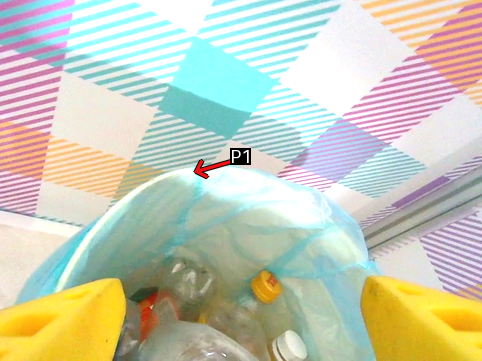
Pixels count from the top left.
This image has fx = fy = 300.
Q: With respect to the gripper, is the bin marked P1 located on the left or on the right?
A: Compared with the jaws, the bin marked P1 is off to the left.
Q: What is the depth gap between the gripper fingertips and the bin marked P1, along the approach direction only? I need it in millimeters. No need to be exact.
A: In the gripper's forward direction, the gap from the tips to the bin marked P1 measures 132 mm.
